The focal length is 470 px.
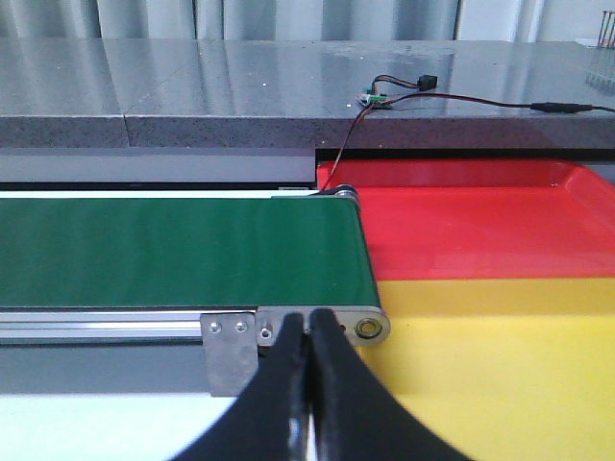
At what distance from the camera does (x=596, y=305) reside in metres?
0.379

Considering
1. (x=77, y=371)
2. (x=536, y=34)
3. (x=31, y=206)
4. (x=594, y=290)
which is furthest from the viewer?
(x=536, y=34)

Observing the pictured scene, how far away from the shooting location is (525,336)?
35.9 cm

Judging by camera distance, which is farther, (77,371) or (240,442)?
(77,371)

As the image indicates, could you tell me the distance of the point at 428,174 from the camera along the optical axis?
1.916ft

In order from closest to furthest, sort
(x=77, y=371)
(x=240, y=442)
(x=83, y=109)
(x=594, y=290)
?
(x=240, y=442) < (x=77, y=371) < (x=594, y=290) < (x=83, y=109)

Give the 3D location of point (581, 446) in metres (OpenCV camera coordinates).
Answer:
(0.162, 0.132, 0.277)

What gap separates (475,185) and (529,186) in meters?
0.067

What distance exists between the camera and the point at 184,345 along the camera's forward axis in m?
0.319

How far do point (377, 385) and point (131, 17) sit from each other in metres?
1.236

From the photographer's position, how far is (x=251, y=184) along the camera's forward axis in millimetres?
606

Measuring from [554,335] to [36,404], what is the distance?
1.204 ft

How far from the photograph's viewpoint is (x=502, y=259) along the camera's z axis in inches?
17.88

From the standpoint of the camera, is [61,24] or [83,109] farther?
[61,24]

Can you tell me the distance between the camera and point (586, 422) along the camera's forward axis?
29.2 cm

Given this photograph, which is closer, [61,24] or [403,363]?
[403,363]

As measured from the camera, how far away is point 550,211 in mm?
538

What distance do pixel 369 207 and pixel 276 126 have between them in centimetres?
14.4

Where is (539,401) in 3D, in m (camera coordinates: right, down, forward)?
(0.151, 0.117, 0.306)

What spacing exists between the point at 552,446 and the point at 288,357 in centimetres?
26.2

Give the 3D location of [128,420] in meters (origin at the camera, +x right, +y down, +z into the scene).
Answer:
(-0.110, 0.126, 0.299)

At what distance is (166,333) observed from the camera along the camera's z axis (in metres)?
0.291

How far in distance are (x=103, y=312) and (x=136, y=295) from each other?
2.1cm
